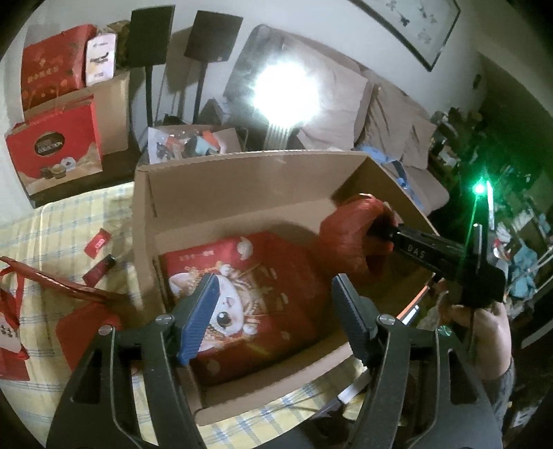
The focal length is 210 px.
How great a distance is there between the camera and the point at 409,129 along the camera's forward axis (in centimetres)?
120.8

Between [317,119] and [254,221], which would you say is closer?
[254,221]

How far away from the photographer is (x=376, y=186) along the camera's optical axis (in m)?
0.345

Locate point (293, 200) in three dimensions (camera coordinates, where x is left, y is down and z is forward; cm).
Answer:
(-3.2, -4.0, 35.3)

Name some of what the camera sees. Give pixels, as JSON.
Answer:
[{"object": "red flat box", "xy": [83, 332]}, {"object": "red bag strap", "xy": [52, 280]}, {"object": "yellow checked tablecloth", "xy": [69, 221]}]

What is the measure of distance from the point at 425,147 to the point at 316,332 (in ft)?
6.170

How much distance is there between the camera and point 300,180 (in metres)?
0.320

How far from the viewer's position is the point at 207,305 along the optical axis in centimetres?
9.6

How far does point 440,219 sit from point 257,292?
2371mm

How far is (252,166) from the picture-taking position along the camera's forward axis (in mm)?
252

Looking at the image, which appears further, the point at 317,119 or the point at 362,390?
the point at 317,119

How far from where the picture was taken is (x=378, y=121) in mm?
1062

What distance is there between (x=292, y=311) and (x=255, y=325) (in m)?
0.047

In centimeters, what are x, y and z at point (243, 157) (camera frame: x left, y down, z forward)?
(3.4, -7.7, 23.5)

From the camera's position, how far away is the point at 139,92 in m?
0.666

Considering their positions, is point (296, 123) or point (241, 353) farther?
point (296, 123)

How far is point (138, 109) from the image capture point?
0.728 meters

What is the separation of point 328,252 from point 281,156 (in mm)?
131
